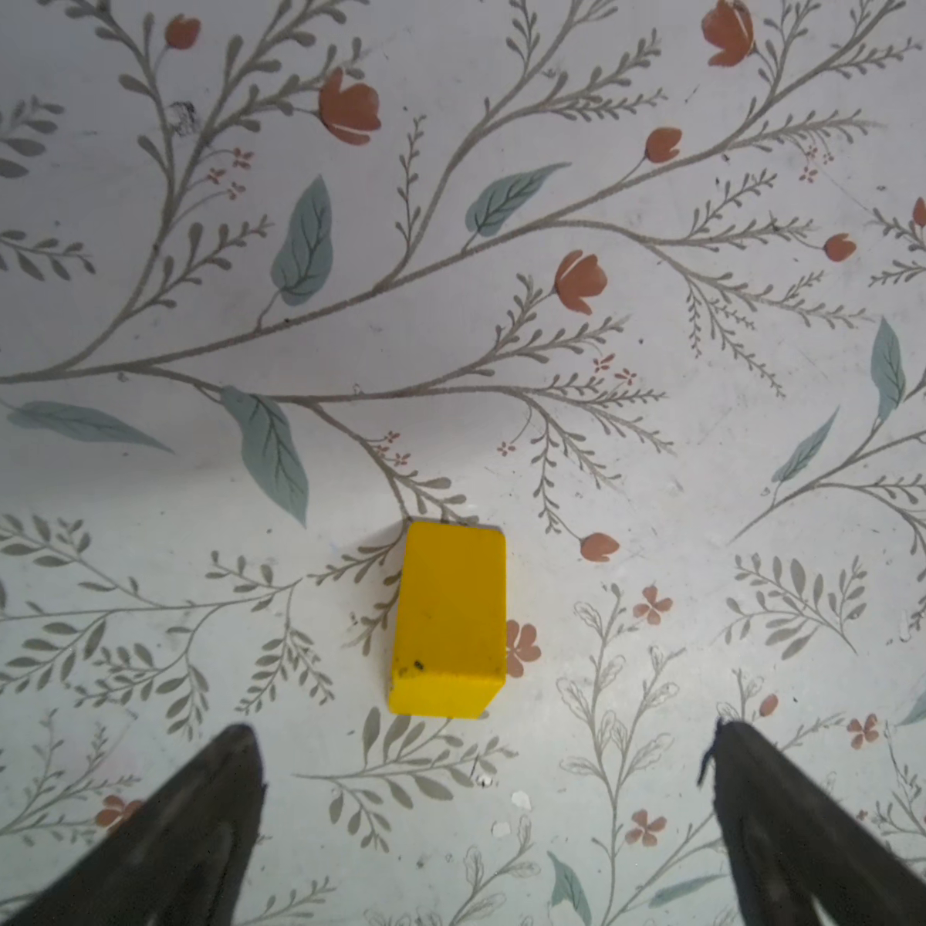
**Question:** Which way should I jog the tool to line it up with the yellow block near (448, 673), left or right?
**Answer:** left

